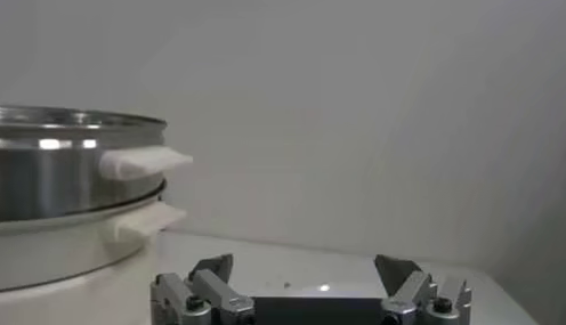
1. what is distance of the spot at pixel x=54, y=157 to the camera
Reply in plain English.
The spot at pixel x=54, y=157 is at a depth of 28.1 cm.
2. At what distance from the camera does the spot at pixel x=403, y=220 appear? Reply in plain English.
The camera is separated from the spot at pixel x=403, y=220 by 66.0 cm.
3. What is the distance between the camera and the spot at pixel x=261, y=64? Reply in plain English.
The distance from the camera to the spot at pixel x=261, y=64 is 64.8 cm.
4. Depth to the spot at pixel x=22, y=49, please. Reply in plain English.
Along the camera's viewing axis, the spot at pixel x=22, y=49 is 71.1 cm out.
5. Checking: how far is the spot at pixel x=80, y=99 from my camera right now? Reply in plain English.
The depth at the spot at pixel x=80, y=99 is 70.4 cm.
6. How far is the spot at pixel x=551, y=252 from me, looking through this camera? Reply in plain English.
The spot at pixel x=551, y=252 sits 63.1 cm from the camera.
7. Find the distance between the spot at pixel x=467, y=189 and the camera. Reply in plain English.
The spot at pixel x=467, y=189 appears at a camera distance of 63.5 cm.
